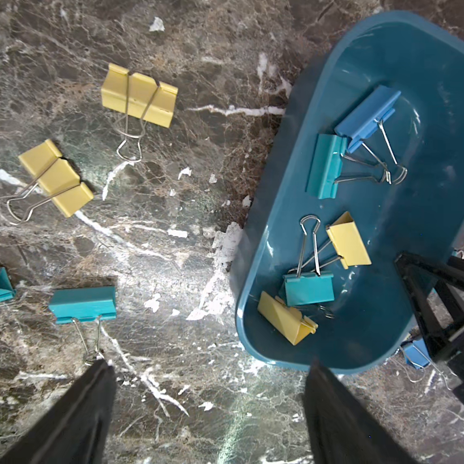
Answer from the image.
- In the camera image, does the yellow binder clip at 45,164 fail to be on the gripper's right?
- yes
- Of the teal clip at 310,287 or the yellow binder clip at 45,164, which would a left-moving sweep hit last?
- the yellow binder clip
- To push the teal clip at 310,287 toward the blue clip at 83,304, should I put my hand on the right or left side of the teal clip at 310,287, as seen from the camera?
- right
